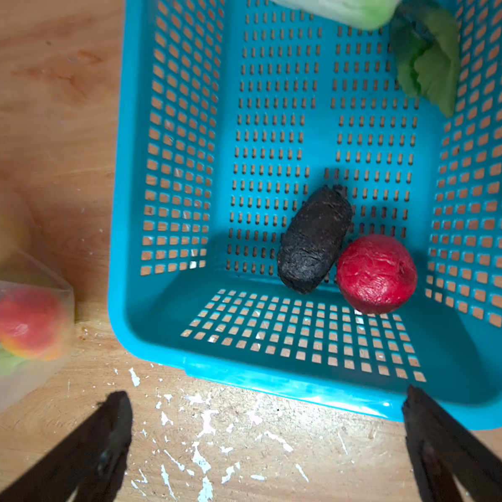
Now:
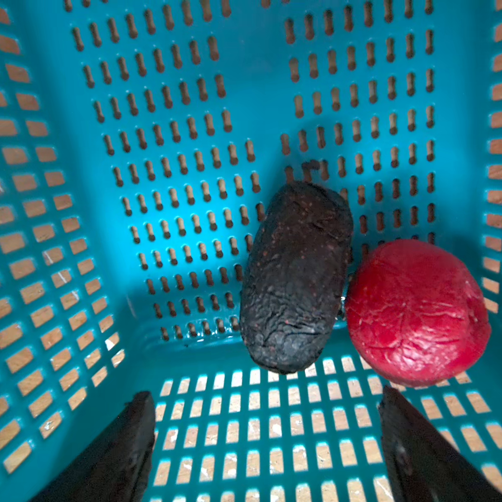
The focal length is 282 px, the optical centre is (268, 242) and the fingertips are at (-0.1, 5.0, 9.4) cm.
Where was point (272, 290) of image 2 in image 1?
[301, 231]
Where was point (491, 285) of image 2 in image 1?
[430, 279]
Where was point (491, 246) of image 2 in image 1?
[432, 254]
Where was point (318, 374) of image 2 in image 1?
[313, 307]
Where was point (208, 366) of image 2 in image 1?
[248, 288]
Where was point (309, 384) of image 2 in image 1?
[306, 309]
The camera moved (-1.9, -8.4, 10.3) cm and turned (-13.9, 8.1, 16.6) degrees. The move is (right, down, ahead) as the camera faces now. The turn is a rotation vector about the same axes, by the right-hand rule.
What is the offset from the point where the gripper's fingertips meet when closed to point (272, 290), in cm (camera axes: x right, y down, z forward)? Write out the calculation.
Same point in image 1: (301, 231)
Lens distortion: small
Without the rotation = (301, 231) rotated by (13.9, -8.1, -16.6) degrees = (247, 158)
Disparity in y = 158 - 290 = -132 px
Pixels from centre = 158 - 242 = -84 px
Depth = (focal length * move down - pixels from centre * move ahead) / disparity = (282 * (-8.4) - (-84) * 10.3) / (-132) = (-2368.8 - (-865.2)) / (-132) = -1503.6 / (-132) = 11.4 cm
Right of the camera = (x - centre x) * depth / focal length = (272 - 268) * 11.4 / 282 = 0.2 cm
Down from the camera = (y - centre y) * depth / focal length = (290 - 242) * 11.4 / 282 = 1.9 cm
Offset = (right, down, depth) - fingertips = (0.2, 1.9, 11.4) - (-0.1, 5.0, 9.4) = (0.3, -3.1, 2.0) cm
Between the fingers? no
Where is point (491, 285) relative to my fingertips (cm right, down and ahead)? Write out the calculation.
Same point in image 1: (430, 279)
Lens distortion: small
Without the rotation = (430, 279) rotated by (13.9, -8.1, -16.6) degrees = (377, 171)
Disparity in x = 377 - 491 = -114 px
Pixels from centre = 377 - 268 = 109 px
Depth = (focal length * move right - pixels from centre * move ahead) / disparity = (282 * (-1.9) - 109 * 10.3) / (-114) = (-535.8 - 1122.7) / (-114) = -1658.5 / (-114) = 14.5 cm
Right of the camera = (x - centre x) * depth / focal length = (491 - 268) * 14.5 / 282 = 11.5 cm
Down from the camera = (y - centre y) * depth / focal length = (285 - 242) * 14.5 / 282 = 2.2 cm
Offset = (right, down, depth) - fingertips = (11.5, 2.2, 14.5) - (-0.1, 5.0, 9.4) = (11.6, -2.8, 5.1) cm
Between the fingers? no
